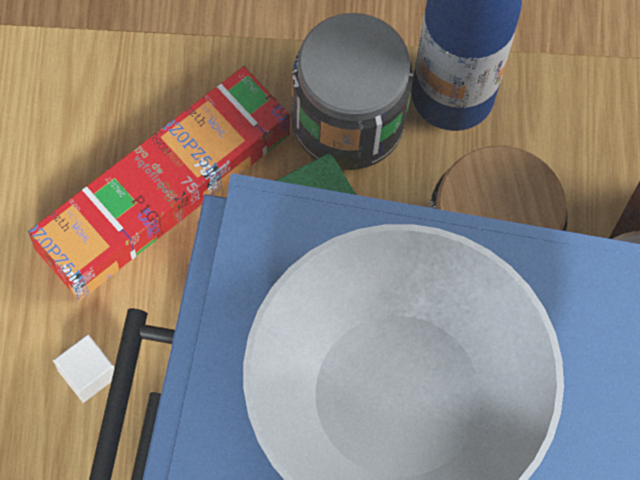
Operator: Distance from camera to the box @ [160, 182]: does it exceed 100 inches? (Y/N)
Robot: N.
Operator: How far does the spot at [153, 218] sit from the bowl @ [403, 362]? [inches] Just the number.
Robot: 15.2
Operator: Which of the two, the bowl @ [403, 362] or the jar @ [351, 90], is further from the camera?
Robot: jar
